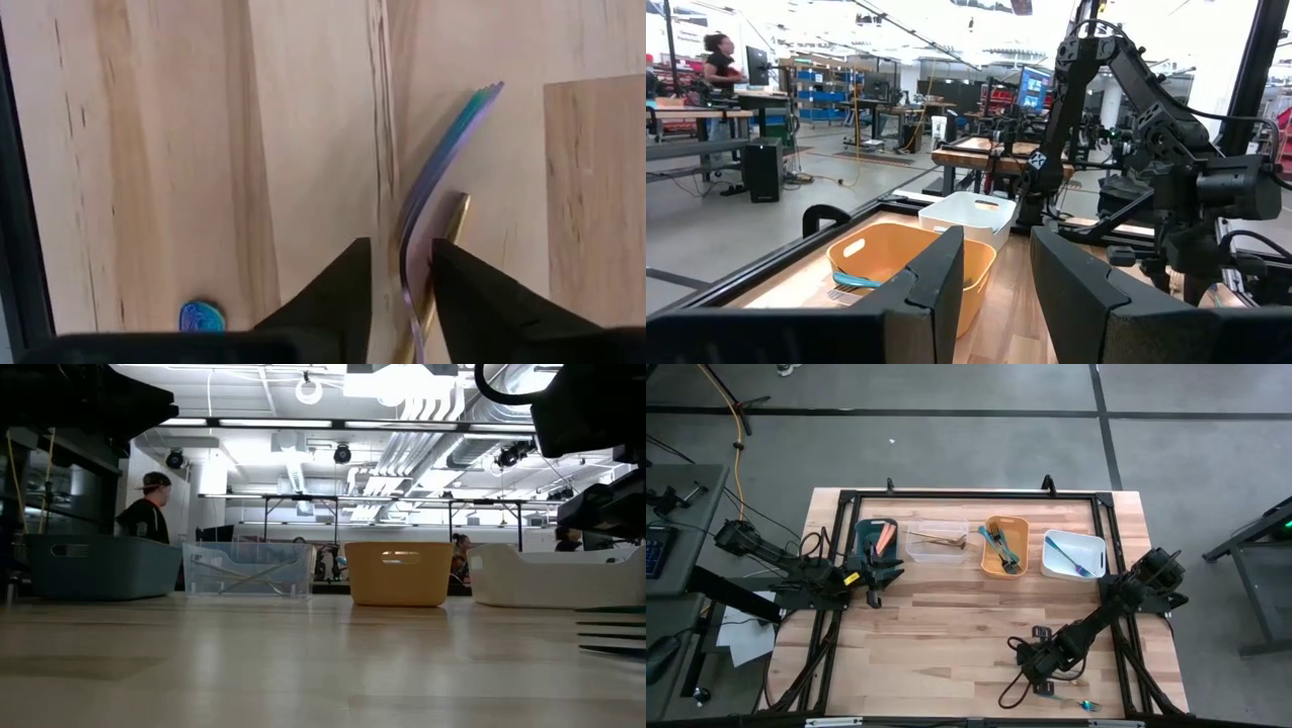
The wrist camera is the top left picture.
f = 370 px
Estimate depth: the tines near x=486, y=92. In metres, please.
0.107 metres.

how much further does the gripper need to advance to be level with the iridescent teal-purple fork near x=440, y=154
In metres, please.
0.012 metres.

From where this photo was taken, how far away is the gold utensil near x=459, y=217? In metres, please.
0.112 metres.

